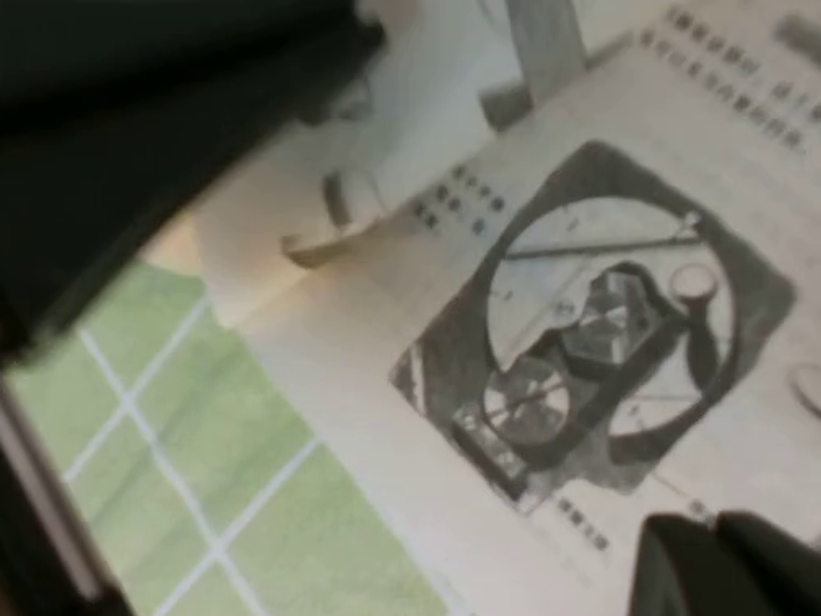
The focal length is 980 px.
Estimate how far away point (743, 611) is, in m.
0.093
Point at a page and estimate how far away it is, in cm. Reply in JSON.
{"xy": [581, 345], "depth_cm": 17.3}
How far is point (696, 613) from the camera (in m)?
0.094
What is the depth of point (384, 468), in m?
0.191
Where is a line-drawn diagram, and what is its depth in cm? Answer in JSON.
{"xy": [616, 309], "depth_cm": 17.1}
